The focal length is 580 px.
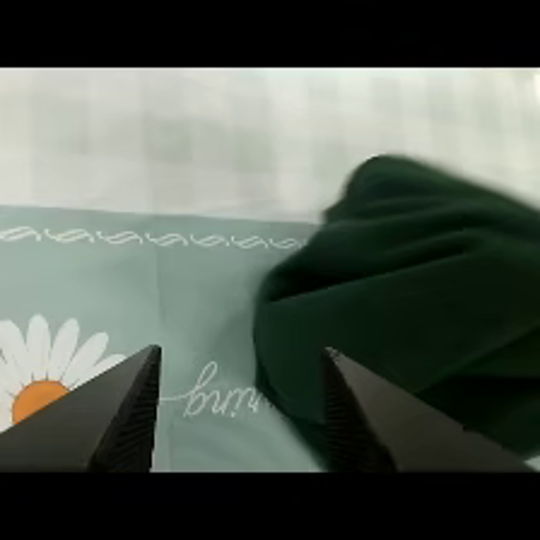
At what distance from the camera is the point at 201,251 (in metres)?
0.432

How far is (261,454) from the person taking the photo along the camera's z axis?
1.402ft

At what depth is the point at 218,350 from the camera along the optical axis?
0.424 m

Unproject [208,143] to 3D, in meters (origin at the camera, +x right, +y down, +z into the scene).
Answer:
(-0.034, -0.106, 0.452)

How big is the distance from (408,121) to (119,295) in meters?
0.349

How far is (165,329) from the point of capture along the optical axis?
1.334 feet

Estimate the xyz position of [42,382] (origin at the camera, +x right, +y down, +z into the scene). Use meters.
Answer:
(-0.130, 0.064, 0.360)

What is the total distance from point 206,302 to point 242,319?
32mm

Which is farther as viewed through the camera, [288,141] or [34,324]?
[288,141]

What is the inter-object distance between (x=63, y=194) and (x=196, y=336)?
5.28 inches

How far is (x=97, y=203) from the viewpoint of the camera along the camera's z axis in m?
0.398

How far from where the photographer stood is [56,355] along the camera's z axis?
0.367 meters

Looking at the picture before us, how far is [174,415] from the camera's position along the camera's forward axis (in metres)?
0.399

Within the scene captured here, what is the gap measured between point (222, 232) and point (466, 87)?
1.192 ft

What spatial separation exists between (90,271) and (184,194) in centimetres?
9.4

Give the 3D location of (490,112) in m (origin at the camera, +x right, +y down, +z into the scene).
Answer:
(0.267, -0.187, 0.648)

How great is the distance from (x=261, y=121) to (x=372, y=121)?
0.415 ft

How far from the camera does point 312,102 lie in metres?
0.515

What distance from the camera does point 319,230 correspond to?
48.9 centimetres
